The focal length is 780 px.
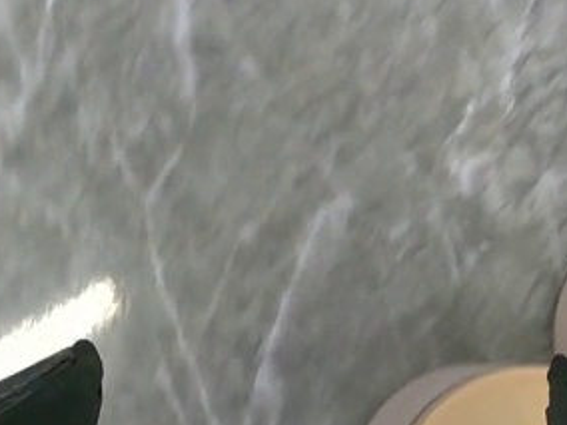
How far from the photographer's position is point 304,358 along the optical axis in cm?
34.4

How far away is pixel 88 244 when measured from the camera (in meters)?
0.339

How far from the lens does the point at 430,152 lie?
1.206 ft

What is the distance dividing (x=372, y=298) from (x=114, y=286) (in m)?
0.113

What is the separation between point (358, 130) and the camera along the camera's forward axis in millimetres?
364

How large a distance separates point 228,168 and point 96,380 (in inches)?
8.06

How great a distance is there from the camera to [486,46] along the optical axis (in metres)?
0.380

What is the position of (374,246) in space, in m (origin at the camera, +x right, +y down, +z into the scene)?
(0.042, 0.016, 0.356)

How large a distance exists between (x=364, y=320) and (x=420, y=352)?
1.19 inches

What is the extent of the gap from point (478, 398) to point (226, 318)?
0.117 metres

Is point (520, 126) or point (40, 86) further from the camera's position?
point (520, 126)

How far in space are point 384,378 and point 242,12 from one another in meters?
0.178

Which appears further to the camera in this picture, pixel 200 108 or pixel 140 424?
pixel 200 108

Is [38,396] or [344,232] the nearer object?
[38,396]

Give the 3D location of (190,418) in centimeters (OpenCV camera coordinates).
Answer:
(-3.9, 8.8, 33.3)

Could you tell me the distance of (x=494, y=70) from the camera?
37.9 centimetres

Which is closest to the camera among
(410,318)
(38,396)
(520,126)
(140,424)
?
(38,396)

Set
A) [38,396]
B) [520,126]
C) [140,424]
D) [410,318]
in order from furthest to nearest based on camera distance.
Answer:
[520,126]
[410,318]
[140,424]
[38,396]

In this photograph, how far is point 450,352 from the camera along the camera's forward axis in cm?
35.3

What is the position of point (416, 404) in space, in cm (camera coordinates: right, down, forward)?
(5.4, 7.8, 31.0)

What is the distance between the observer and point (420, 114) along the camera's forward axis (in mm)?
370

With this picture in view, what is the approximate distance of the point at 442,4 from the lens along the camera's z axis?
1.248 ft

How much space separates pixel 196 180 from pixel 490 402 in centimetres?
15.8
